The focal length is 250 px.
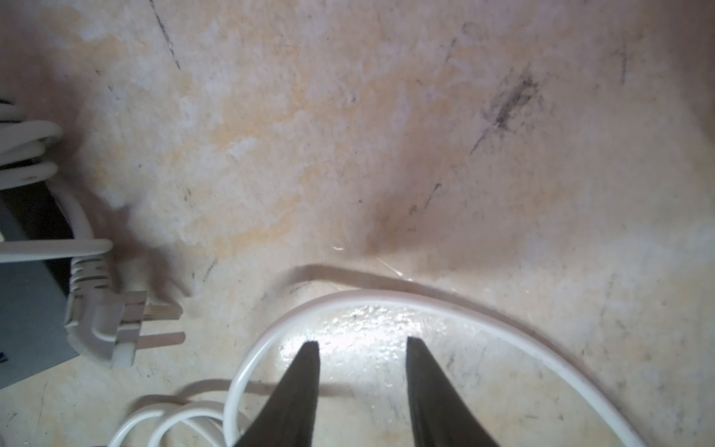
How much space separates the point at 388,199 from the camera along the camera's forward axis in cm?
12.0

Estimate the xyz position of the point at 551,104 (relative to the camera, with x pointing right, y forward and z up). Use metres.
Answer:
(0.077, 0.101, 0.043)

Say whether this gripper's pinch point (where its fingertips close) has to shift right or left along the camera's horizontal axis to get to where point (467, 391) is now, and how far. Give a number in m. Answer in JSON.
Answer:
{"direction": "right", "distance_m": 0.056}

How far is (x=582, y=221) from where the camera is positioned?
10.7 centimetres

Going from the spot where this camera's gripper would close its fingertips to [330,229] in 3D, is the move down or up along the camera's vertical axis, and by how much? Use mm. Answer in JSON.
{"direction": "up", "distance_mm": 46}

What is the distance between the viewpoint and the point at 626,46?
0.093 m

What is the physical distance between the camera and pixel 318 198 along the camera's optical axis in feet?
0.412

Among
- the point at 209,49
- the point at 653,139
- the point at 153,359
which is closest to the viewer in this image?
the point at 653,139

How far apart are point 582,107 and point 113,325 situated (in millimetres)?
230

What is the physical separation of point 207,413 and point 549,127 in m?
0.242

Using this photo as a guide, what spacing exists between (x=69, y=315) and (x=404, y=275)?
0.163 m

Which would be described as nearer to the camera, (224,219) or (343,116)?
(343,116)

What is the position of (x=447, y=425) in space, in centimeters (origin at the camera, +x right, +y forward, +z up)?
(2.1, 5.9, -4.5)

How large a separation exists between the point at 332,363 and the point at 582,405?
12.7 centimetres

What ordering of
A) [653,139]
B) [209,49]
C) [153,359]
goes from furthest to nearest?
[153,359] > [209,49] > [653,139]

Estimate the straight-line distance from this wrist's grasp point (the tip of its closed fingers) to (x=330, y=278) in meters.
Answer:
0.046

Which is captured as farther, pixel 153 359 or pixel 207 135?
pixel 153 359

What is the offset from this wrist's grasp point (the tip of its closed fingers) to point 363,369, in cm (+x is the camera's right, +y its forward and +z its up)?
(0.1, 4.5, -2.7)

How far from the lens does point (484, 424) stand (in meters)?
0.134

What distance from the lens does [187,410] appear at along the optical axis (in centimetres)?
16.4

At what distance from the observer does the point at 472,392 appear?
13.1 centimetres

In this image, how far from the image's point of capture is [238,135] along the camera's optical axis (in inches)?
4.98

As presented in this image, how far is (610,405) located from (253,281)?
0.619 ft

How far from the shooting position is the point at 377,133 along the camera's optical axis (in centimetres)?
11.5

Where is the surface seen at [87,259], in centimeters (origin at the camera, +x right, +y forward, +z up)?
(-14.3, 13.1, -1.9)

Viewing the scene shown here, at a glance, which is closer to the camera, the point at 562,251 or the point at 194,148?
the point at 562,251

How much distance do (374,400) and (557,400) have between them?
0.302 feet
